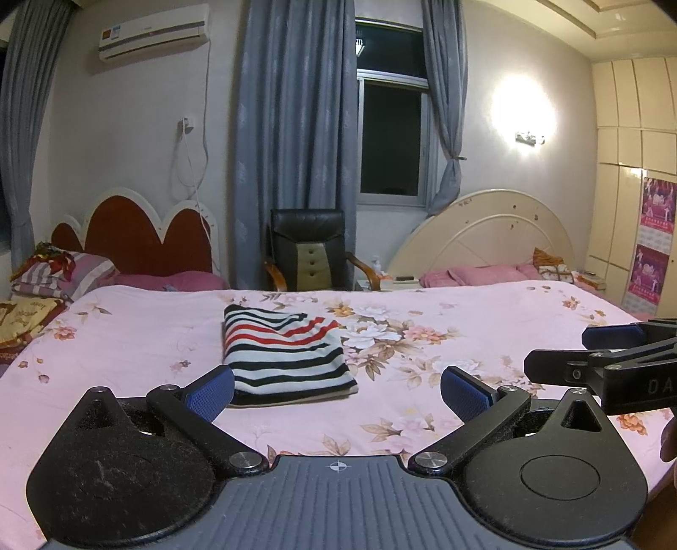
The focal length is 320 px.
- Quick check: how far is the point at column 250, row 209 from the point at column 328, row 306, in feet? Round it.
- around 4ft
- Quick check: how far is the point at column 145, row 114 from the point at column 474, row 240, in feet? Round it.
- around 8ft
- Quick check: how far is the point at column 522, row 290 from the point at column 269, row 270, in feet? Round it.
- around 4ft
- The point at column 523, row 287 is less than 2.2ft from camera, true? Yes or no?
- no
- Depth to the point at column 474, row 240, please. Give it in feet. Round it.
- around 7ft
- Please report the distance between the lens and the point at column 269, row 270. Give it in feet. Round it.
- around 5ft
